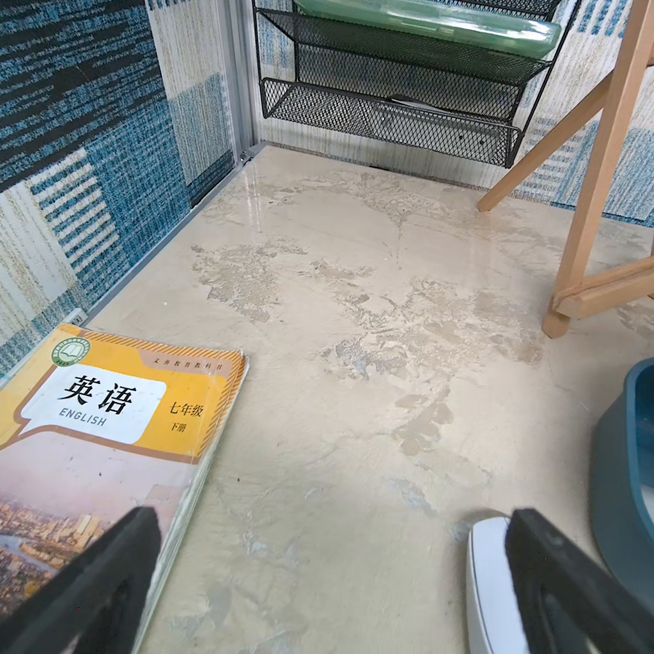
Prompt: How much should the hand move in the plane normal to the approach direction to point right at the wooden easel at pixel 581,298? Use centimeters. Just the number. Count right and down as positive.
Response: [+21.1, +4.1]

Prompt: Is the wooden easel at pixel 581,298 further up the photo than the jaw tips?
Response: yes

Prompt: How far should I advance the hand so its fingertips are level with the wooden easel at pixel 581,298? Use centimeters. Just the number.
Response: 22.6

